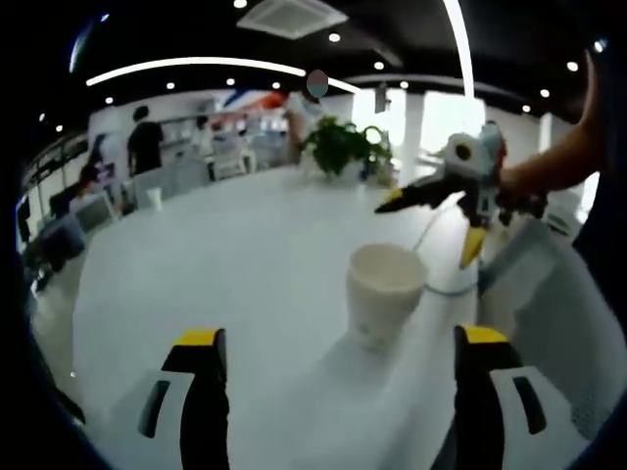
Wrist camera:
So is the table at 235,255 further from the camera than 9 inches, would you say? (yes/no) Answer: Yes.
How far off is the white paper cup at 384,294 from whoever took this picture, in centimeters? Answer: Maybe 15 centimeters.
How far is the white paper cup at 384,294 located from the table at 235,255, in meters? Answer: ~0.33 meters
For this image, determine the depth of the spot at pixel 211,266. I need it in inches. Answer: About 13 inches.
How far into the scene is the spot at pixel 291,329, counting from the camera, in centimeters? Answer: The camera is 24 centimeters from the spot at pixel 291,329.
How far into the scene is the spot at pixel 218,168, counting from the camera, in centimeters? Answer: I'd say 238 centimeters.
